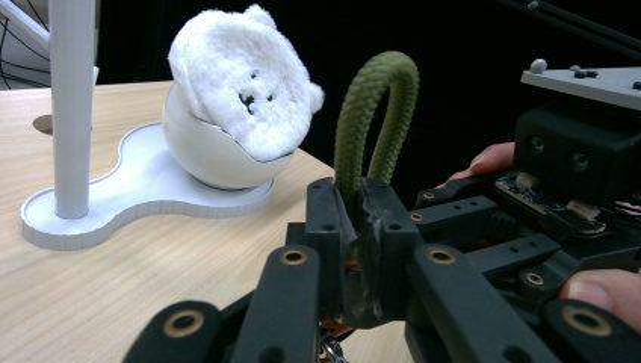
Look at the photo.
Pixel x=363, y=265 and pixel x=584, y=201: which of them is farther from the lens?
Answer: Pixel x=584, y=201.
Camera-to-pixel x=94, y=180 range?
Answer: 28.1cm.
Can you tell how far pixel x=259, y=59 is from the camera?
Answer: 31.3cm.
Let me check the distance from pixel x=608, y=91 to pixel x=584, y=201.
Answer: 4.5cm.
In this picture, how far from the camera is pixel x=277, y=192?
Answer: 39.7cm.
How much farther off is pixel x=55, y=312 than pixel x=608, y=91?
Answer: 7.1cm.
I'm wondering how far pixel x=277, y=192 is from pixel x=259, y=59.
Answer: 15.5cm.
